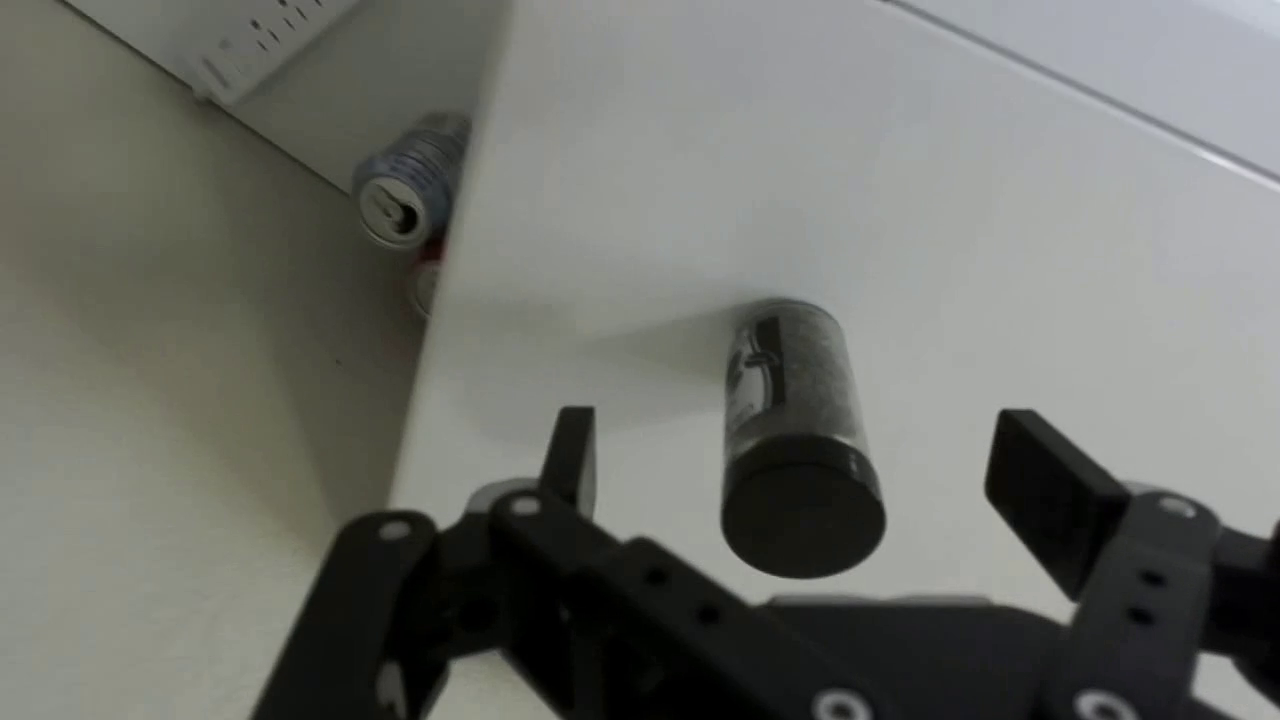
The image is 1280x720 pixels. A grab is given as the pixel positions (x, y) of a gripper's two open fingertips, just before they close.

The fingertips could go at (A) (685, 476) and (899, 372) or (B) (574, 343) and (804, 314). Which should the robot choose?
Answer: A

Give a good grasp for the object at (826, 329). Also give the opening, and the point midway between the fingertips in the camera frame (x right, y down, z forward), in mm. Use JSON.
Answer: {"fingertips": [[690, 448], [911, 438]], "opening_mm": 64, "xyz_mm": [45, 24, 217]}

